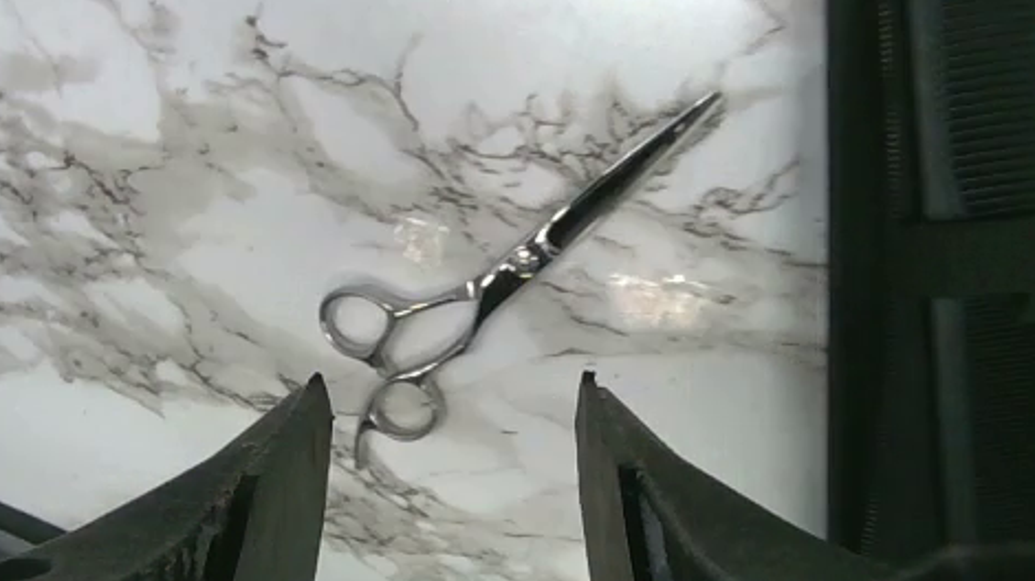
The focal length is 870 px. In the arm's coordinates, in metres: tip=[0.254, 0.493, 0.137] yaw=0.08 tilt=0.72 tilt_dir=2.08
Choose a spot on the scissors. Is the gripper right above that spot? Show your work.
Scissors: at (562, 227)
Going straight down, the gripper lands at: (603, 279)
Gap right in the picture ≈ -0.013 m
Gap up in the picture ≈ 0.014 m
Picture right, in the arm's axes = (cos(yaw), sin(yaw)) = (cos(0.08), sin(0.08)) = (0.997, 0.080)
Picture up, in the arm's axes = (-sin(yaw), cos(yaw)) = (-0.080, 0.997)
Move = gap right × picture right + gap up × picture up = -0.013 × (0.997, 0.080) + 0.014 × (-0.080, 0.997) = (-0.014, 0.013) m
Target = tip + move = (0.254, 0.493) + (-0.014, 0.013) = (0.240, 0.506) m
Length of the move = √((-0.014)² + 0.013²) = 0.019 m
Lined up (within 0.02 m)? 0.019 < 0.02, so yes
